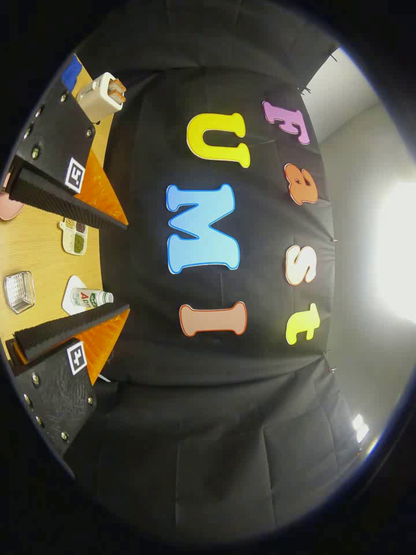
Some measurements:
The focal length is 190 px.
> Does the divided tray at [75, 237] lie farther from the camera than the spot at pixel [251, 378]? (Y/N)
N
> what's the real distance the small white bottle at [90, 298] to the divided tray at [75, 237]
8.3 inches
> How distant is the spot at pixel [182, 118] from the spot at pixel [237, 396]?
44.5 inches
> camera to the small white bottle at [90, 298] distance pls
16.4 inches
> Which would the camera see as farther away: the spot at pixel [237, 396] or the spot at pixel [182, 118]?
the spot at pixel [237, 396]
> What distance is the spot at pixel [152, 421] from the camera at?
20.4 inches
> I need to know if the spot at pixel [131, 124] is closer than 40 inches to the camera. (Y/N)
Y
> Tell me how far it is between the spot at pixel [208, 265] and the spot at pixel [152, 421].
25.7 inches
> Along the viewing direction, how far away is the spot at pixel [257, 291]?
26.5 inches
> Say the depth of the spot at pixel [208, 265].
25.4 inches
